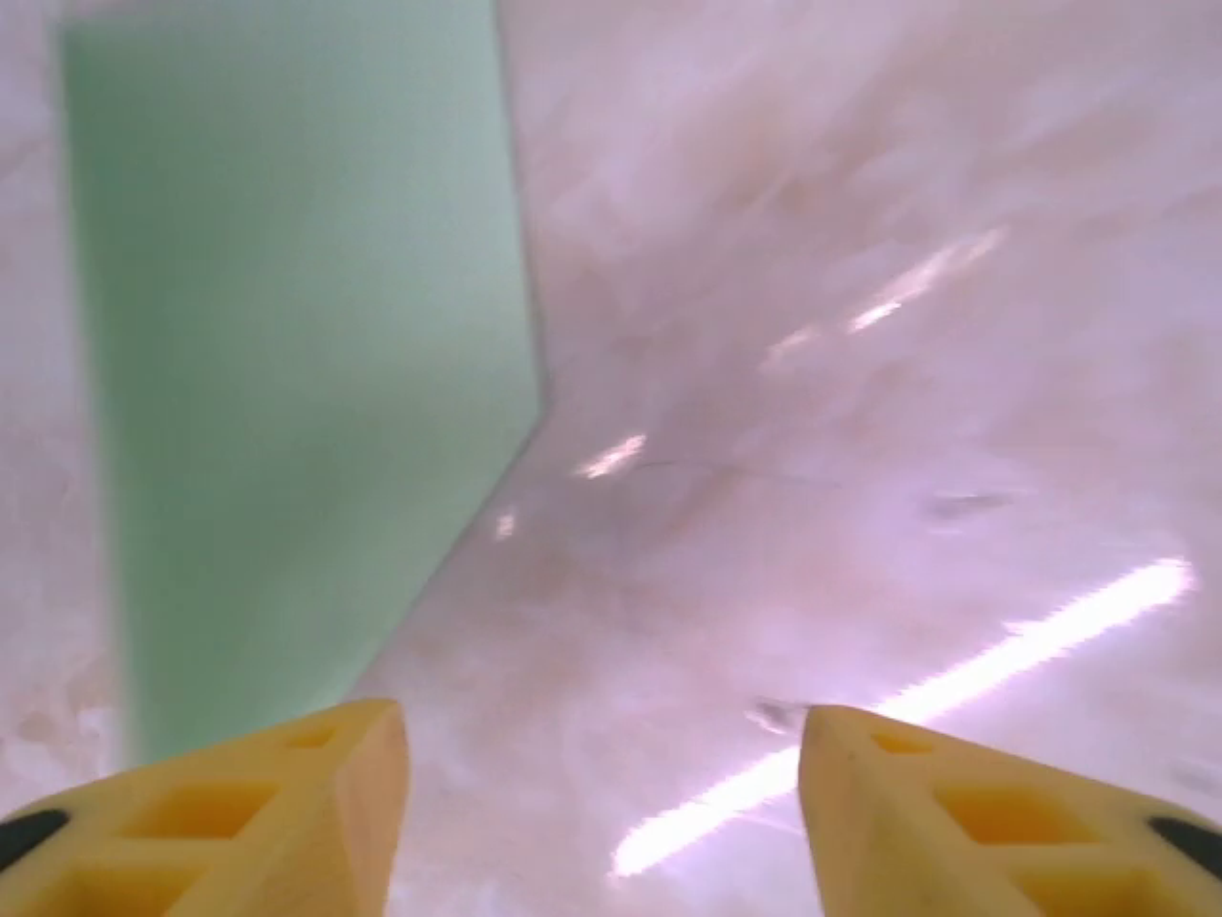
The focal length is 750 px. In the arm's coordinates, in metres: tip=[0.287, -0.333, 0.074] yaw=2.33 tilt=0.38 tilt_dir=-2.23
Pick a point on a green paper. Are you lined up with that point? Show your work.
Green paper: pixel (294, 209)
Where the gripper would land: (621, 611)
Offset right in the image ≈ -0.066 m
Offset up in the image ≈ 0.081 m
Image right, in the arm's axes = (cos(yaw), sin(yaw)) = (cos(2.33), sin(2.33)) = (-0.688, 0.725)
Image up, in the arm's axes = (-sin(yaw), cos(yaw)) = (-0.725, -0.688)
Move = offset right × image right + offset up × image up = -0.066 × (-0.688, 0.725) + 0.081 × (-0.725, -0.688) = (-0.013, -0.104) m
New position = tip + move = (0.287, -0.333) + (-0.013, -0.104) = (0.274, -0.437) m
Distance to move = √((-0.013)² + (-0.104)²) = 0.105 m
Lined up (within 0.02 m)? 0.105 ≥ 0.02, so no
